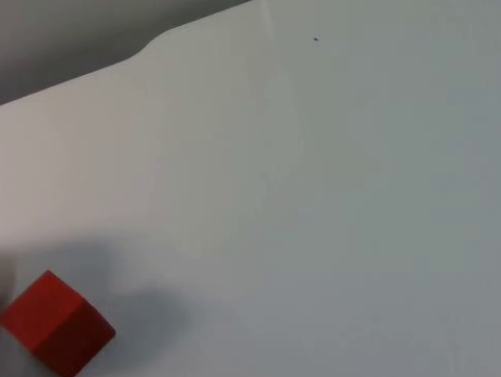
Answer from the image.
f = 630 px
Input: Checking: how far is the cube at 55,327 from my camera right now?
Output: Roughly 43.9cm.
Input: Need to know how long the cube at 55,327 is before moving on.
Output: Maybe 6.9cm.
